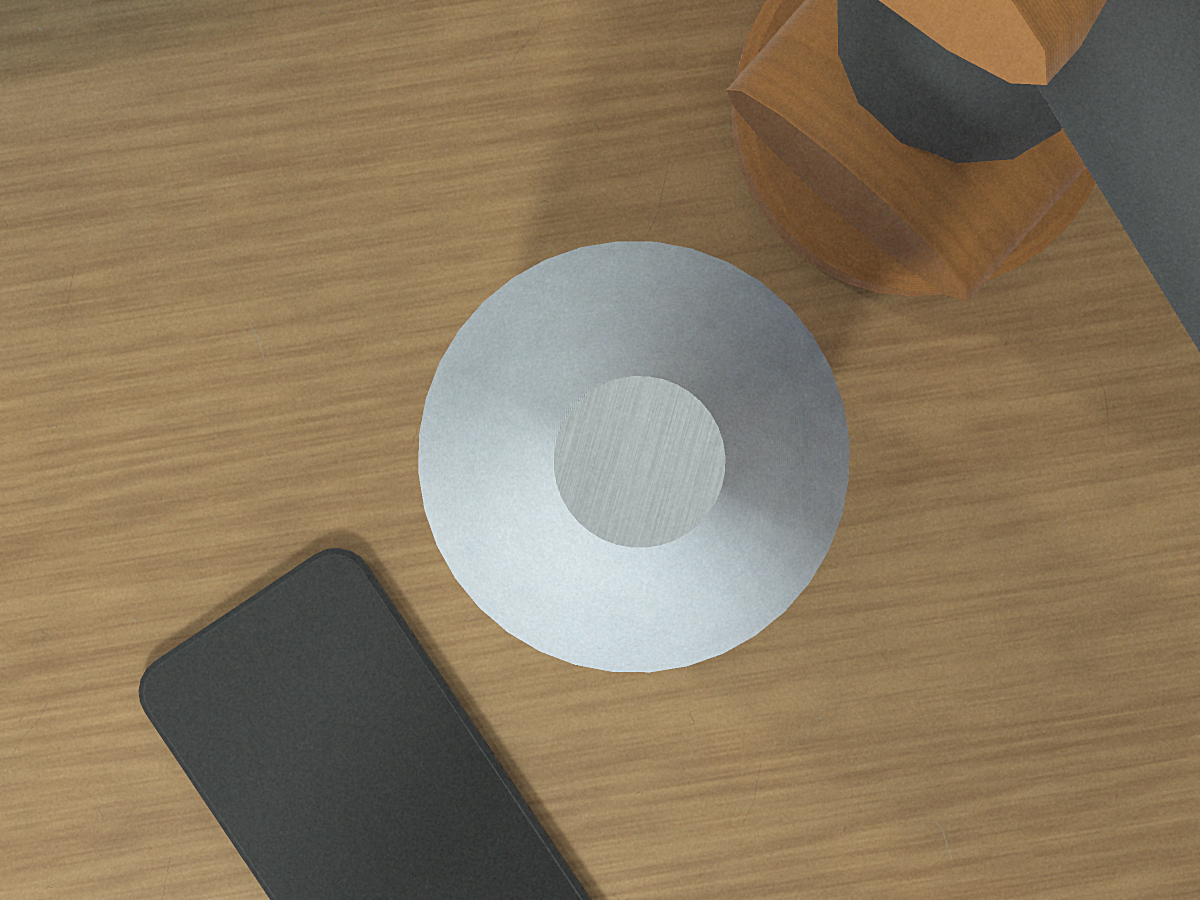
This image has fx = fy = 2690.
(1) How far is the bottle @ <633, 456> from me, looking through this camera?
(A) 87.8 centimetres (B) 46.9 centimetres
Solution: (B)
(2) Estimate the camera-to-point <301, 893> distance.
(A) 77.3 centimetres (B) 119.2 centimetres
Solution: (A)
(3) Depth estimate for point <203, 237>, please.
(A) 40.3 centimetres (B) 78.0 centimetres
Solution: (B)
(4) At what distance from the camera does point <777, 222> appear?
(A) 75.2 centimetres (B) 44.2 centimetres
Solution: (A)
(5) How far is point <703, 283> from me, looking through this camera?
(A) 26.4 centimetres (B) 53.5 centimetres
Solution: (B)
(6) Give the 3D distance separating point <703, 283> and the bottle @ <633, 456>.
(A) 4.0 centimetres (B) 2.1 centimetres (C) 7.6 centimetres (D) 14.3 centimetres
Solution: (C)
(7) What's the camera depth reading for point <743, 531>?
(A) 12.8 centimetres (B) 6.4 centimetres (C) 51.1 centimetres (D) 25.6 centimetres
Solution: (C)
